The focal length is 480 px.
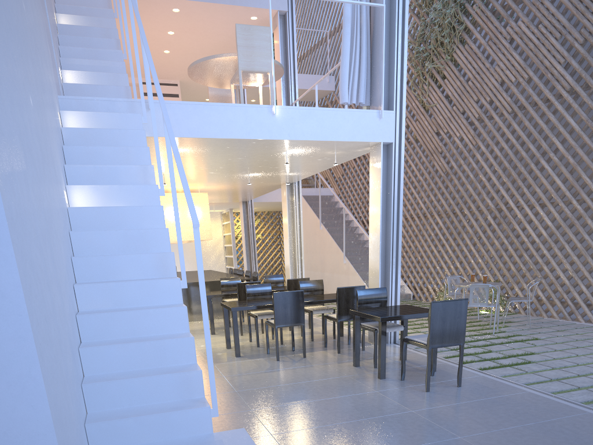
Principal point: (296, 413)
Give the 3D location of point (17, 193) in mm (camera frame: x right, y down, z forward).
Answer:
(-551, -437, 942)

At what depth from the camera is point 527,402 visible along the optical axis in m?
2.02

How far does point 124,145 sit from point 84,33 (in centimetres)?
154

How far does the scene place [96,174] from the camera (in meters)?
2.05

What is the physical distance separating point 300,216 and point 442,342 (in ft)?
9.98

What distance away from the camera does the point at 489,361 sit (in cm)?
270

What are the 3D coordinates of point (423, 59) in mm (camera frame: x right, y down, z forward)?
(1289, -3611, 4852)

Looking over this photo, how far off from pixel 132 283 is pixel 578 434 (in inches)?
65.8

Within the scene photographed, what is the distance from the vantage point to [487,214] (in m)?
4.41

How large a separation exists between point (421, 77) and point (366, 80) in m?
2.57

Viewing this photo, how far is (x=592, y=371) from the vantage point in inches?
95.8

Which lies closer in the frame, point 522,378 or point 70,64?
point 522,378

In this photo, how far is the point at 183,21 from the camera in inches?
165

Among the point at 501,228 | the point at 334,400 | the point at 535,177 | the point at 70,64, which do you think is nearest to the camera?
the point at 334,400

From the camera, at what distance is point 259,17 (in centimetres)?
417

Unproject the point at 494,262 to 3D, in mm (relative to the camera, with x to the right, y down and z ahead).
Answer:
(1870, -1437, 4506)

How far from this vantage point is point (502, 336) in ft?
11.0

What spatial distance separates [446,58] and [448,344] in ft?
12.7

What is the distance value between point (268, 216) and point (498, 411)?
737cm

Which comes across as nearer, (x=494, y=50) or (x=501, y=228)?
(x=494, y=50)

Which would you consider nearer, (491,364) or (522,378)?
(522,378)

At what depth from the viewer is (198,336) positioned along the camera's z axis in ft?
12.7

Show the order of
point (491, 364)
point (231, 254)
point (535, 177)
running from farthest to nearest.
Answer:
1. point (231, 254)
2. point (535, 177)
3. point (491, 364)
